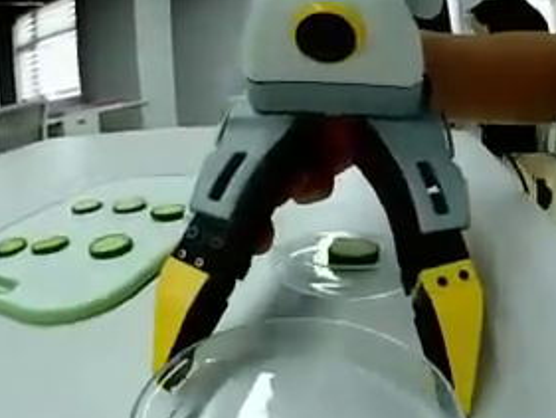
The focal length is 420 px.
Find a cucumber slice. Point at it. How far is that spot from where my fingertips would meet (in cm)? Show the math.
Where the fingertips would meet: pixel (285, 404), depth ≈ 12.4 cm
Cucumber slice: pixel (349, 250), depth ≈ 25.3 cm
Forward = object depth − fingertip depth = 25.3 − 12.4 = 12.9 cm
Right of the fingertips ≈ 3.6 cm
Down from the fingertips ≈ -4.6 cm
Straight-line distance = √(forward² + right² + down²) = √(12.9² + 3.6² + (-4.6)²) = 14.2 cm
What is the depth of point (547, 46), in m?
0.25
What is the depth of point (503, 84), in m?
0.25
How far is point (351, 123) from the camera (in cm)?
19.0
